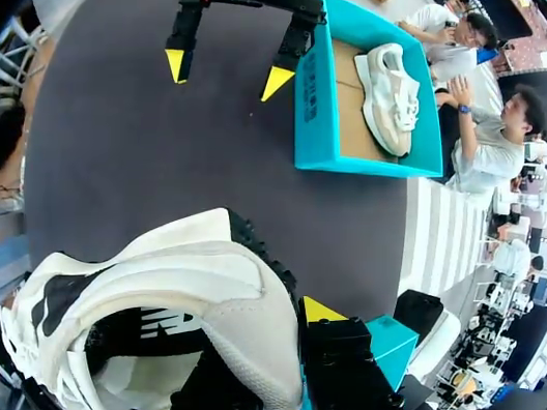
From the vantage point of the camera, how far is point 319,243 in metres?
0.446

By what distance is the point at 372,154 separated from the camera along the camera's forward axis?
466 millimetres

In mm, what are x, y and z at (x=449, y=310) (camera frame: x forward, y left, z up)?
(2062, -2466, -1456)

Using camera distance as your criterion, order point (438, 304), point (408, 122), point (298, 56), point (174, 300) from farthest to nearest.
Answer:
point (438, 304) > point (408, 122) > point (298, 56) > point (174, 300)

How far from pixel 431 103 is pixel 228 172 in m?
0.476

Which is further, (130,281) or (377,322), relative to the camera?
(377,322)

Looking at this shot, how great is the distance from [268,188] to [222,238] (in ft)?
0.966

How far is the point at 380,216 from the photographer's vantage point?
493 millimetres

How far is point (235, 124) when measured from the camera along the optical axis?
0.382m

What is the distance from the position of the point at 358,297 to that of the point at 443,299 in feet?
8.474

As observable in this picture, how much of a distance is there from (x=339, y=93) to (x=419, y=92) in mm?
207

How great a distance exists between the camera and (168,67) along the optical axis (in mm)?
332

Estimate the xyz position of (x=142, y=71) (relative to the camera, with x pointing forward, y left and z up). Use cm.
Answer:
(31.7, 26.4, 26.8)

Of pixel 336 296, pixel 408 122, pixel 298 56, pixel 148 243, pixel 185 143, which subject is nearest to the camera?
pixel 148 243

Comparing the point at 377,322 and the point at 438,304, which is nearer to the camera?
the point at 377,322

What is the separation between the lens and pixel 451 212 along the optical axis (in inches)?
71.24

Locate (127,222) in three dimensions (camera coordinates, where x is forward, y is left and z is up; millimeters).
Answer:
(333, 266, -27)

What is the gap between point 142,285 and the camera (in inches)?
2.74

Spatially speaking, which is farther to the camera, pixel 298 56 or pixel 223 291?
pixel 298 56

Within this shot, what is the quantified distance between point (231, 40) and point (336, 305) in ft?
2.138

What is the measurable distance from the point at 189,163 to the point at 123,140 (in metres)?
0.142

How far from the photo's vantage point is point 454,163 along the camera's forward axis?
2.909 ft

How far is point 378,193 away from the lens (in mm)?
487
